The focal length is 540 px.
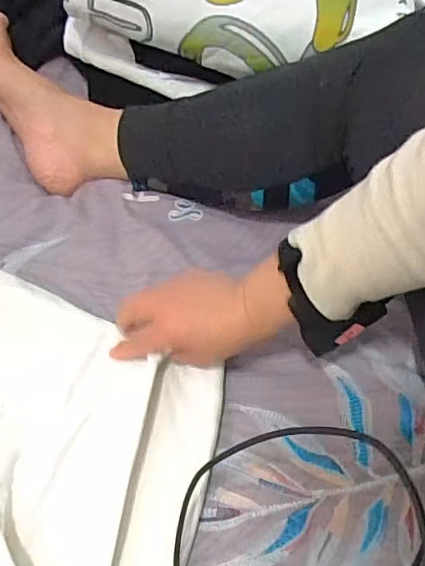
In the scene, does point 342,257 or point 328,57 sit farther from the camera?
point 328,57

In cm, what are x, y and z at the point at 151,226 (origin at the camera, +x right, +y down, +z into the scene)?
(-6.4, -5.2, 57.4)

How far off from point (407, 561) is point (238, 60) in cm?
47.2

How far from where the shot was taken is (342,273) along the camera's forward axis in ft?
1.240

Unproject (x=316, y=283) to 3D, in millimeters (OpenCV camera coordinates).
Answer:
(73, 5, 387)

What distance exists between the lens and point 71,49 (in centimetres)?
64.4

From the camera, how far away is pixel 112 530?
428mm

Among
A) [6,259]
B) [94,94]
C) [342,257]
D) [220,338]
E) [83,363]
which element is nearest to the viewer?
[342,257]

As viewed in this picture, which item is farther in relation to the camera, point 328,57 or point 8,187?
point 8,187

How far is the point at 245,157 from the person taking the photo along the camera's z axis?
0.532 meters

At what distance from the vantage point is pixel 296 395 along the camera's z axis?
1.597 ft

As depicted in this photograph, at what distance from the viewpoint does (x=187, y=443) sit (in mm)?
459

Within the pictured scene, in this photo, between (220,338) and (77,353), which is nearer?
(220,338)

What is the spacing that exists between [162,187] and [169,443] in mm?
273

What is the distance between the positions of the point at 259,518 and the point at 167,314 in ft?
0.623

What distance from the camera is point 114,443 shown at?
46.1 centimetres

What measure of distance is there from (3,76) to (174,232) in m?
0.245

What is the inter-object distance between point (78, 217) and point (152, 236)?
84 mm

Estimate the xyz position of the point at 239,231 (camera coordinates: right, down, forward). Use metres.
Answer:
(0.027, -0.046, 0.567)

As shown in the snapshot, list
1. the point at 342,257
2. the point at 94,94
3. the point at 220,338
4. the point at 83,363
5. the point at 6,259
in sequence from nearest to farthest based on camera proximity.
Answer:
the point at 342,257, the point at 220,338, the point at 83,363, the point at 6,259, the point at 94,94

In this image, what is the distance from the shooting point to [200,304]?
0.443m

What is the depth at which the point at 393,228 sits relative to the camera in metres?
0.351

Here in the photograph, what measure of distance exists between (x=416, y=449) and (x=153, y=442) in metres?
0.235
